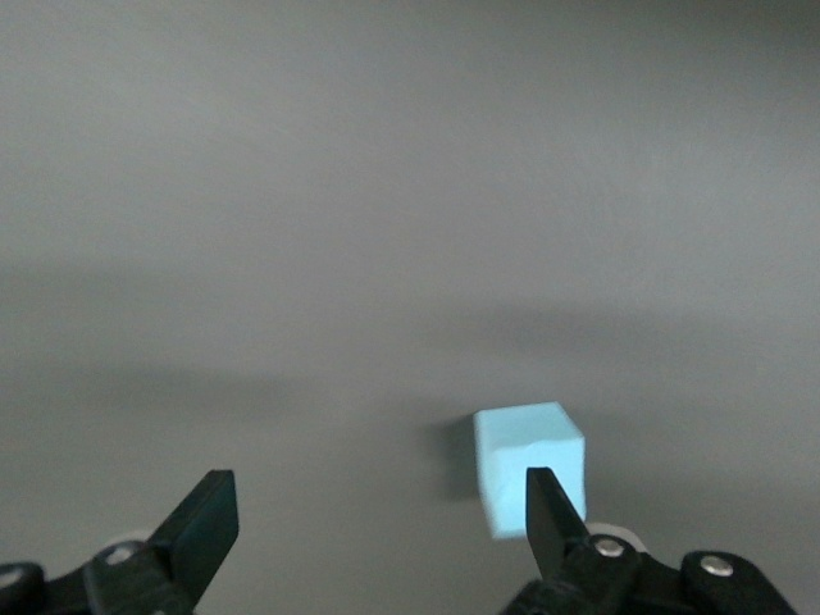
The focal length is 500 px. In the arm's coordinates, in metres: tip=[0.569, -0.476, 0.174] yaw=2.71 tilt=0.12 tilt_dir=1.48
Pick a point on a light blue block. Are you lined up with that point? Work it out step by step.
Light blue block: at (519, 438)
Going straight down, the gripper lands at: (388, 349)
Error right in the picture ≈ 0.084 m
Error up in the picture ≈ -0.051 m
Picture right, in the arm's axes = (cos(yaw), sin(yaw)) = (cos(2.71), sin(2.71)) = (-0.908, 0.418)
Picture up, in the arm's axes = (-sin(yaw), cos(yaw)) = (-0.418, -0.908)
Move = error right × picture right + error up × picture up = 0.084 × (-0.908, 0.418) + (-0.051) × (-0.418, -0.908) = (-0.055, 0.081) m
New position = tip + move = (0.569, -0.476) + (-0.055, 0.081) = (0.514, -0.395) m
Distance to move = √((-0.055)² + 0.081²) = 0.098 m
Lined up (within 0.02 m)? 0.098 ≥ 0.02, so no
